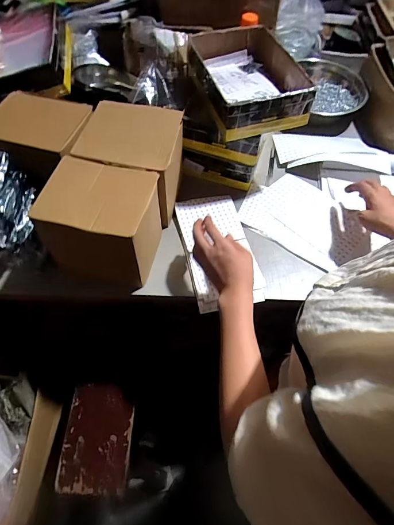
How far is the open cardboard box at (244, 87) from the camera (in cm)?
65.7
